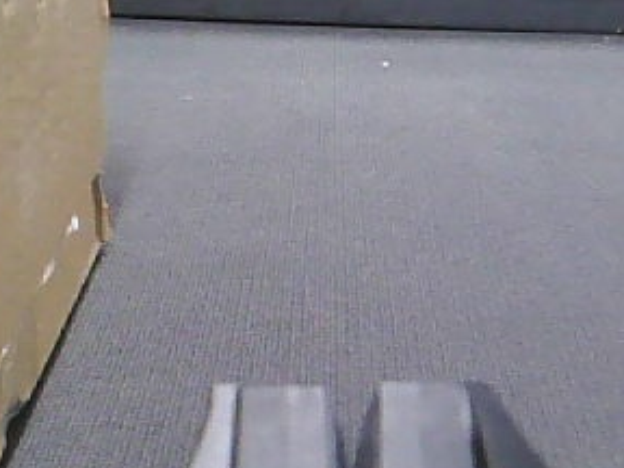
Estimate depth: the point at (321, 18). Answer: 0.932 metres
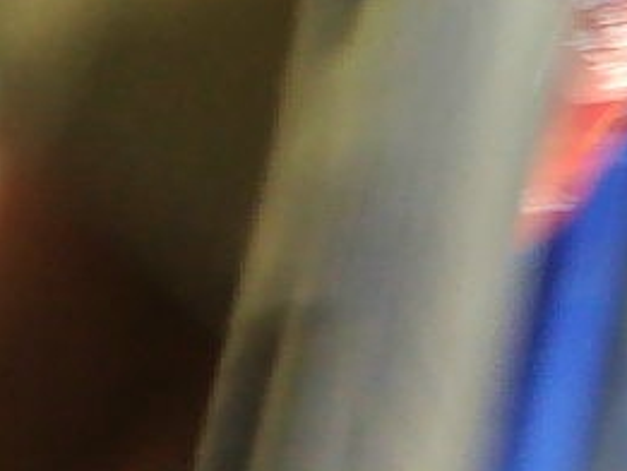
Estimate depth: the point at (431, 212). Answer: 0.126 metres
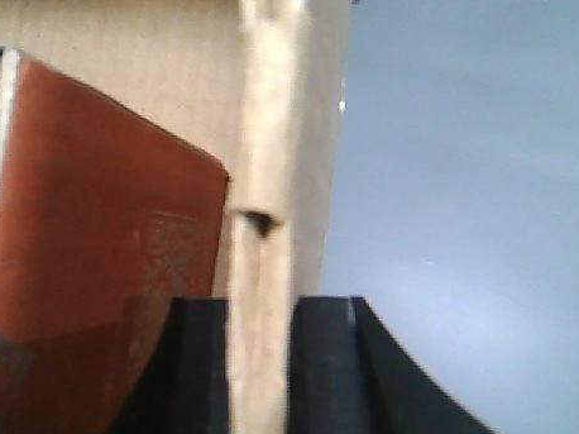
Estimate depth: the point at (215, 56). Answer: 0.270 metres
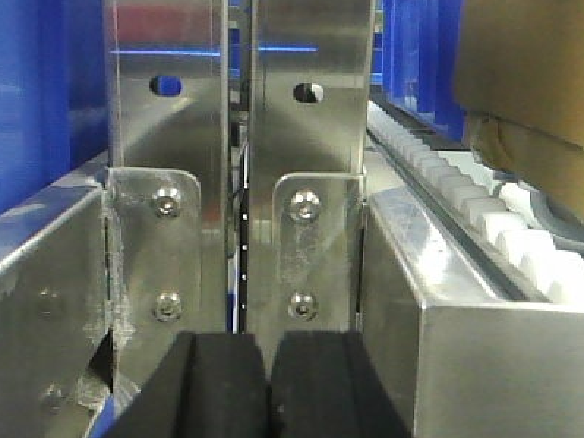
Estimate depth: the point at (485, 68). Answer: 0.550 metres
